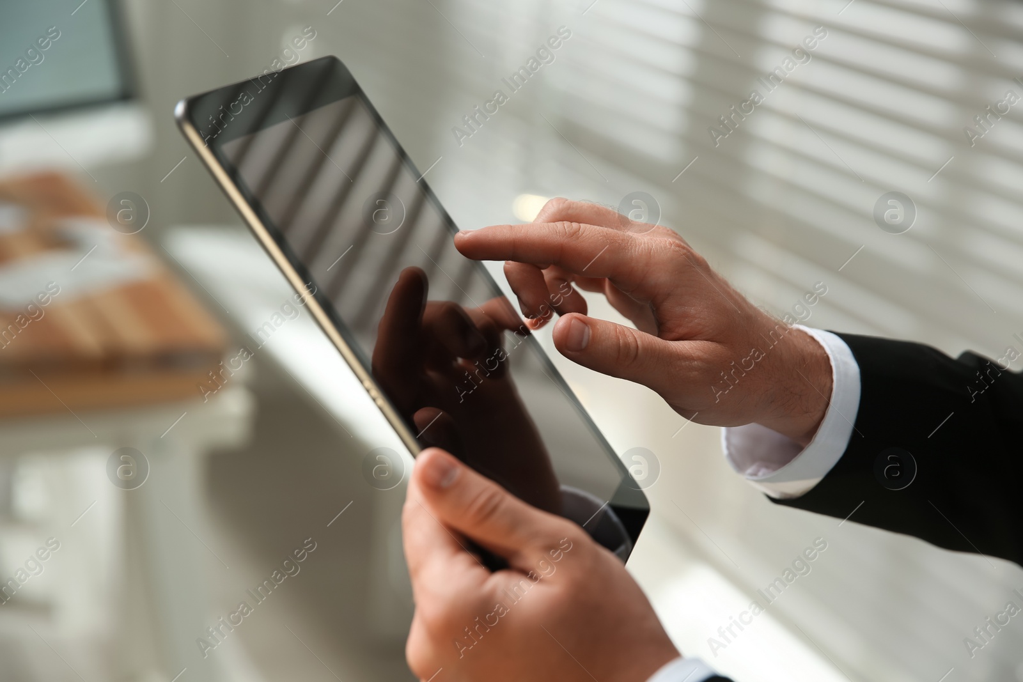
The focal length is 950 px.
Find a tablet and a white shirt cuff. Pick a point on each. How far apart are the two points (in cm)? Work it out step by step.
Tablet: pixel (404, 289), depth ≈ 33.4 cm
White shirt cuff: pixel (785, 452), depth ≈ 42.0 cm
Difference in the image plane ≈ 17.3 cm
Depth difference = 42.0 − 33.4 = 8.6 cm
Distance = √(difference in the image plane² + depth difference²) = √(17.3² + 8.6²) = 19.3 cm
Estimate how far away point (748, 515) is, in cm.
54.8
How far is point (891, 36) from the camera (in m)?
0.512
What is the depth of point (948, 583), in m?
0.489
